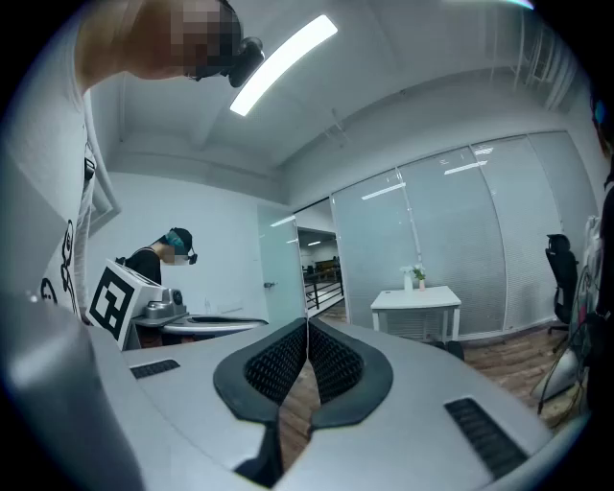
farther target (pixel column 393, row 176, pixel column 283, row 298):
pixel column 283, row 298
farther target (pixel column 299, row 129, pixel column 229, row 311):
pixel column 299, row 129
estimated depth of pixel column 367, row 233 (m):
1.86
distance from camera to pixel column 401, row 174 (m):
1.57
pixel column 401, row 163 range from camera (m):
1.54
